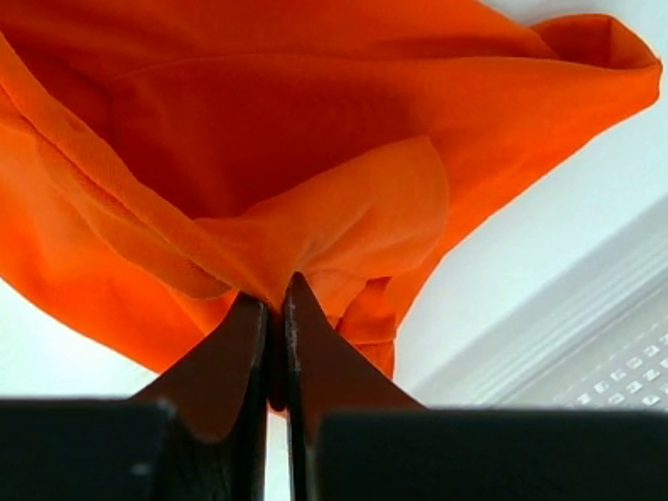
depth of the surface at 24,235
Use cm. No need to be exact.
24 cm.
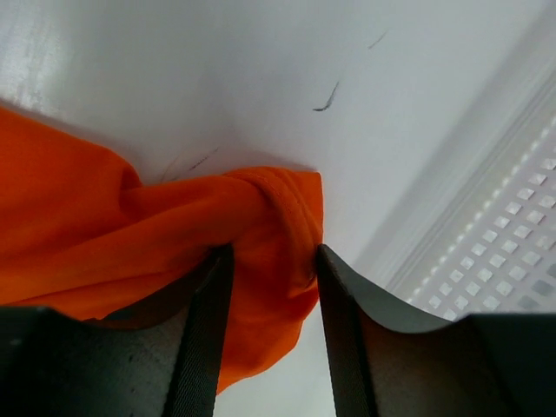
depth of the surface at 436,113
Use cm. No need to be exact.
17 cm.
